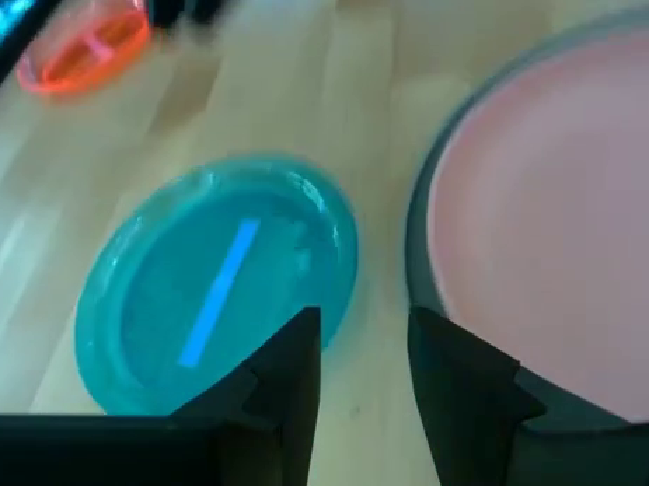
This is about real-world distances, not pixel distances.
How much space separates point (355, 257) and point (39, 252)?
225 mm

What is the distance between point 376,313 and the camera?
0.21 m

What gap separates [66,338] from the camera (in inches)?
10.09

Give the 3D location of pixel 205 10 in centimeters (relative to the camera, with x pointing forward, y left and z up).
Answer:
(21.9, 5.8, 11.3)

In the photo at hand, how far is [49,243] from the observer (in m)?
0.31

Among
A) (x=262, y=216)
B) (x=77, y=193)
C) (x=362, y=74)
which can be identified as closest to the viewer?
(x=262, y=216)

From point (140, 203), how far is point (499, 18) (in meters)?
0.26

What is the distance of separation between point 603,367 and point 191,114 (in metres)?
0.30

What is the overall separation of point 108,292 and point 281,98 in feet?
0.56

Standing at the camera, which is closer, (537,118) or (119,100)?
(537,118)

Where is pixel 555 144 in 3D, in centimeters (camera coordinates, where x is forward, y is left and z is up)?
(20.2, -10.3, 4.4)

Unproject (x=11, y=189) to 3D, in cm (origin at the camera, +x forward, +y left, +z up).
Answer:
(36.3, 25.3, 4.3)

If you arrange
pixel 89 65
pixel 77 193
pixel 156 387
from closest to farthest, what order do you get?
1. pixel 156 387
2. pixel 77 193
3. pixel 89 65

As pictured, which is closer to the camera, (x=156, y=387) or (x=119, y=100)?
(x=156, y=387)

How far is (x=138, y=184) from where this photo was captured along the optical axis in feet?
1.03

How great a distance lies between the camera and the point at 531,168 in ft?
0.65

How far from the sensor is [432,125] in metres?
0.26

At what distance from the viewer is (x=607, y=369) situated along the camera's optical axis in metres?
0.15

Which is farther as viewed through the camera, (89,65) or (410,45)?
(89,65)

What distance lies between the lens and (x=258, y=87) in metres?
0.33

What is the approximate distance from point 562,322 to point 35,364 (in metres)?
0.27

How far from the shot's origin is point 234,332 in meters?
0.22

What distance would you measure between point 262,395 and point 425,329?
0.04 metres
